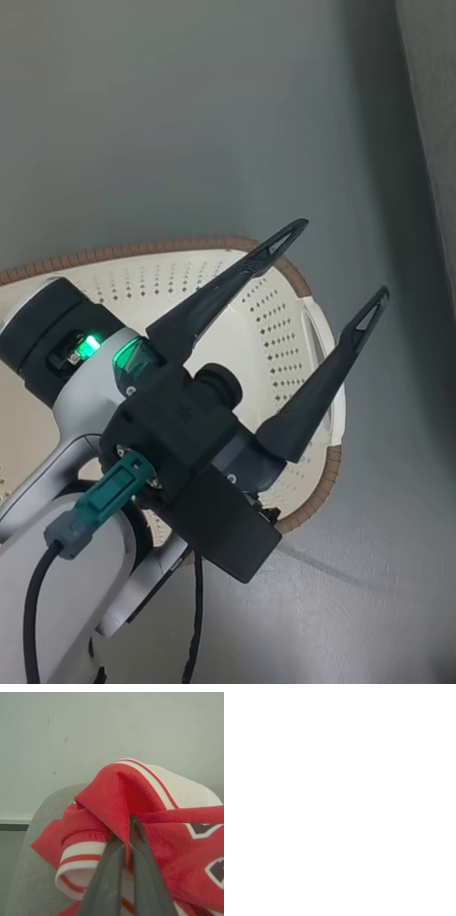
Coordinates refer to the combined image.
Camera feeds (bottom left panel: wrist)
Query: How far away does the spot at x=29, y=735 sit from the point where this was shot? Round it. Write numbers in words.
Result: thirty-five centimetres
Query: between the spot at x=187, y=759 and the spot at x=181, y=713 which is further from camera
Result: the spot at x=187, y=759
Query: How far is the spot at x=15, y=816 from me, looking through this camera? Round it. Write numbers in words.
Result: fifty-one centimetres
